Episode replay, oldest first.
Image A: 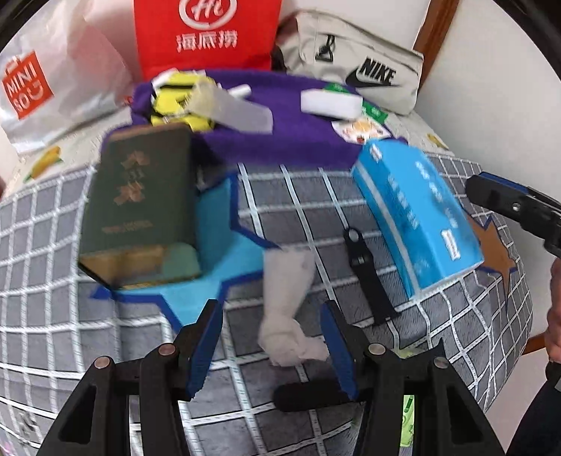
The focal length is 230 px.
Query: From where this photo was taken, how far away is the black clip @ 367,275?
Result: About 18.9 cm
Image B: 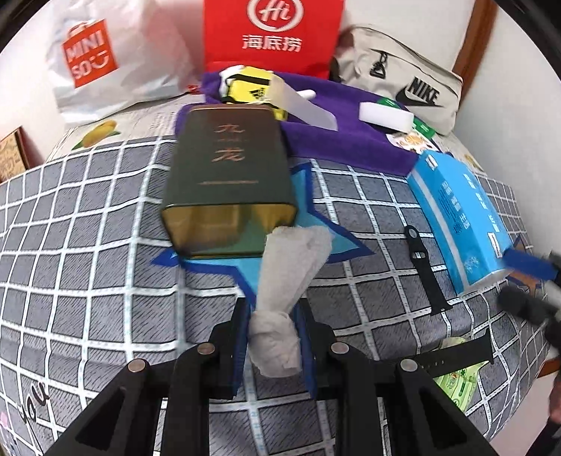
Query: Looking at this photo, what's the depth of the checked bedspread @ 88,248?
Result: About 14.4 cm
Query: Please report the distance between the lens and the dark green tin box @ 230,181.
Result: About 12.4 cm
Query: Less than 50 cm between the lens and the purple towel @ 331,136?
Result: Yes
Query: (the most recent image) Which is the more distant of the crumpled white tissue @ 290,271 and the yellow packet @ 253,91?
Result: The yellow packet
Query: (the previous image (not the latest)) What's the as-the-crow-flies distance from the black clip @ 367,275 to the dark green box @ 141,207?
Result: About 18.2 cm
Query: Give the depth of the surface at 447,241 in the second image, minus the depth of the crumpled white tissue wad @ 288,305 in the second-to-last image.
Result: 3.6 cm
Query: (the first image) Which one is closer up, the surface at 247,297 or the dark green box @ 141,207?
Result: The dark green box @ 141,207
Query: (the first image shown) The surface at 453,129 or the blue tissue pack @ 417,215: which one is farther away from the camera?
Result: The surface at 453,129
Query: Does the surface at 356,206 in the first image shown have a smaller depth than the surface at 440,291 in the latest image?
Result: No
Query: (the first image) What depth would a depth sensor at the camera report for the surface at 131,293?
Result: About 14.4 cm
